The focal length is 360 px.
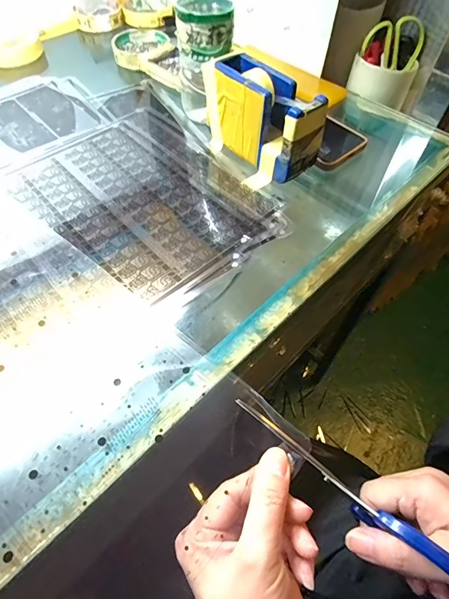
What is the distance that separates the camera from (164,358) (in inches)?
10.54

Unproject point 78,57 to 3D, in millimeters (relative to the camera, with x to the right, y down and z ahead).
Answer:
(-261, -433, 647)

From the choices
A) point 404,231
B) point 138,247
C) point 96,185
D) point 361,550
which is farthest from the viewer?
point 404,231

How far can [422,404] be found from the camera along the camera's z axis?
107.8 cm

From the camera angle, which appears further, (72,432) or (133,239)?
(133,239)

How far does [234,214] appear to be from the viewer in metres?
0.358

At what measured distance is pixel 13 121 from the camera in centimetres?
44.9

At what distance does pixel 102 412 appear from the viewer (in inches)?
9.85

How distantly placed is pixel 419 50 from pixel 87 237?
0.510 m

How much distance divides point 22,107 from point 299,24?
0.387m

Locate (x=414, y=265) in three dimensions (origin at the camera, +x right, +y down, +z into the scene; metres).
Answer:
(0.632, -0.114, 1.202)

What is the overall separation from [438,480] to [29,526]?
0.256m

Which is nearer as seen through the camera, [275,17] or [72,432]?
[72,432]

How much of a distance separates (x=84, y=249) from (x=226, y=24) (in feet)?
0.891

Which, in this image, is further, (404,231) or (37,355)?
(404,231)

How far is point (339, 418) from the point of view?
3.419 feet

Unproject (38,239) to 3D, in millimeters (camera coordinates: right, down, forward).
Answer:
(-172, -56, 336)

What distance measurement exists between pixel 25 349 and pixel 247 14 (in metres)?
0.567

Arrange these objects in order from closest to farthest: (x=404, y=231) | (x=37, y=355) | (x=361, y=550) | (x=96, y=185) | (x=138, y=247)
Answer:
(x=361, y=550) < (x=37, y=355) < (x=138, y=247) < (x=96, y=185) < (x=404, y=231)

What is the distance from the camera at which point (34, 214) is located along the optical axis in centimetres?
35.4

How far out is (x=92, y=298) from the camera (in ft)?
0.981

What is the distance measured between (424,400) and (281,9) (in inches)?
41.83

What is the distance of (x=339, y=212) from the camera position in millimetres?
620
